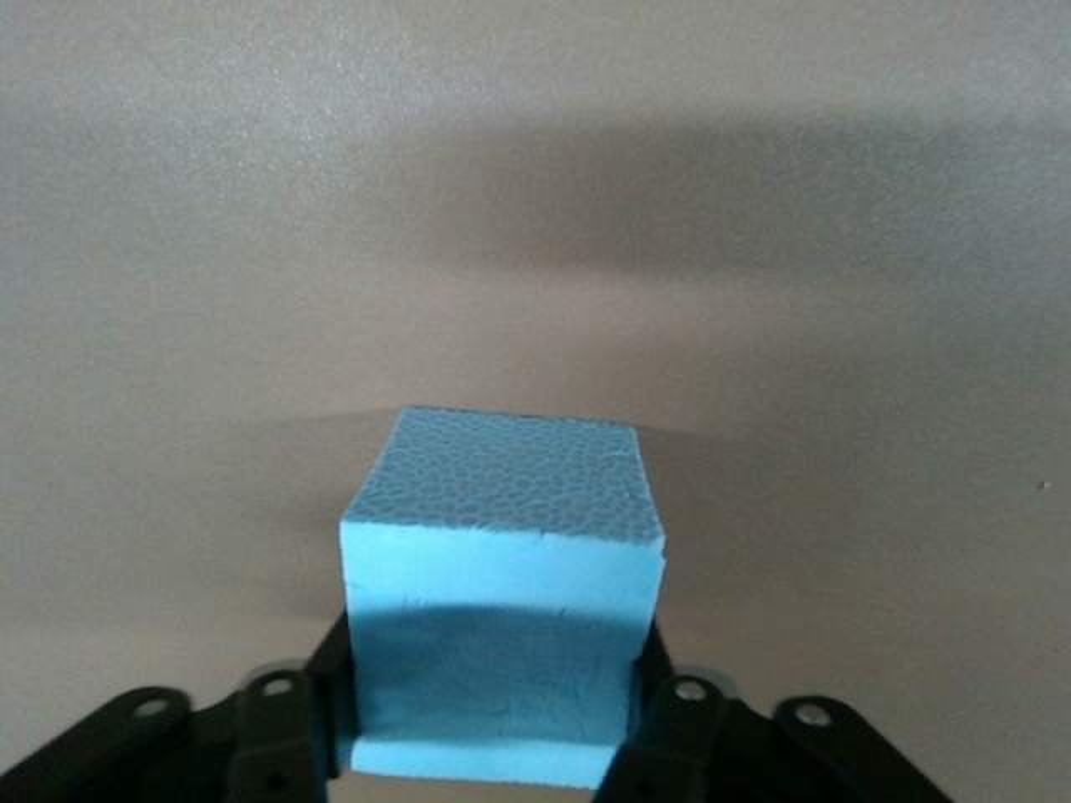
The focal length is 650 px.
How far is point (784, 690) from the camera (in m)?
0.195
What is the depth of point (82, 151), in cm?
14.4
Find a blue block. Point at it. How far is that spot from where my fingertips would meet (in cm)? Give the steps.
Where the fingertips would meet: pixel (500, 653), depth ≈ 16.4 cm
Blue block: pixel (504, 536), depth ≈ 11.6 cm
Ahead = object depth - fingertip depth = 11.6 - 16.4 = -4.8 cm
Right of the fingertips ≈ 0.4 cm
Down from the fingertips ≈ -4.0 cm
Distance = √(ahead² + right² + down²) = √((-4.8)² + 0.4² + (-4.0)²) = 6.3 cm
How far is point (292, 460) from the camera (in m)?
0.170
